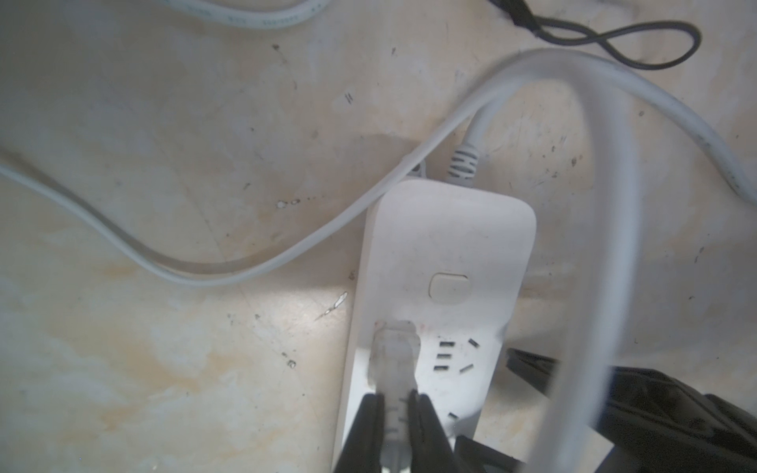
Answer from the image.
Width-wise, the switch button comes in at 1.2 centimeters.
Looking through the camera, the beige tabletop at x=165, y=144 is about 9.8 centimeters away.
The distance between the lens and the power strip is 10.1 centimeters.
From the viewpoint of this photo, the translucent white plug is 9.7 centimeters away.
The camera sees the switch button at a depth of 10.6 centimeters.
